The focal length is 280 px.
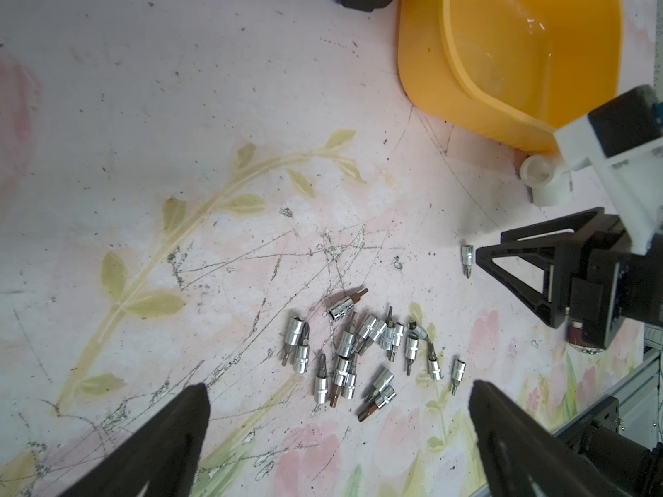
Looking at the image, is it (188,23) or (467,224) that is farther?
(467,224)

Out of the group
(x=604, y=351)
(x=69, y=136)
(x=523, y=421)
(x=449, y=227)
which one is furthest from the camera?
(x=604, y=351)

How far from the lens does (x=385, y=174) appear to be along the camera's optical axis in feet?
0.780

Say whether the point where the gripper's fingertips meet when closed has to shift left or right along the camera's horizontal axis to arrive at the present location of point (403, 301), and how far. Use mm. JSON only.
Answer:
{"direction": "right", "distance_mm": 64}

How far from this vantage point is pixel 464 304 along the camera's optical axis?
0.293m

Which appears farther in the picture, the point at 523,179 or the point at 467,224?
the point at 523,179

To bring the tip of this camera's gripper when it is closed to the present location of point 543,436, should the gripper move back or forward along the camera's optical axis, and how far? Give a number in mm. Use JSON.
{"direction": "back", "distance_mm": 28}

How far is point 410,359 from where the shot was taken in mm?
258

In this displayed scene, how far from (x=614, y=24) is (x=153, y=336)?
1.570 feet

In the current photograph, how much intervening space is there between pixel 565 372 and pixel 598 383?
11.5 centimetres

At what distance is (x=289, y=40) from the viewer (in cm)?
19.4

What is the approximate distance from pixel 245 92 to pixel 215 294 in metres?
0.127

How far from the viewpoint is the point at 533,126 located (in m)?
0.216

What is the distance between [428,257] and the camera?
0.875 ft

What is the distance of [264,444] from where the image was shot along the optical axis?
21.0 cm

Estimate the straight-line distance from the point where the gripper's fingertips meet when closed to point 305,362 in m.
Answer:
0.117

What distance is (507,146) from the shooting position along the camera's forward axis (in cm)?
30.3

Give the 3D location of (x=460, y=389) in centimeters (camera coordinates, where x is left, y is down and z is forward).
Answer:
(-14.0, 14.3, 30.1)

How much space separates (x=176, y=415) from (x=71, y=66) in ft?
0.577

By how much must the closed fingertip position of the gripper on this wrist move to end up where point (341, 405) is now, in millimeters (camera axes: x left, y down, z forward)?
(-6, 74, 140)

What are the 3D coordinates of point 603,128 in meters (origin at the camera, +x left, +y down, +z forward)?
(-0.169, -0.070, 0.167)

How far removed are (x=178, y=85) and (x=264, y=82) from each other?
52 mm

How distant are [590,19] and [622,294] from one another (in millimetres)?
278

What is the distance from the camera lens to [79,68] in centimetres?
14.9

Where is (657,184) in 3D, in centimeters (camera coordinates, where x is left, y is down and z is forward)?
(-19.3, -3.5, 15.9)

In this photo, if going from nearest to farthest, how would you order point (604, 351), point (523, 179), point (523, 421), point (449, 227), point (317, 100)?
point (523, 421) → point (317, 100) → point (449, 227) → point (523, 179) → point (604, 351)
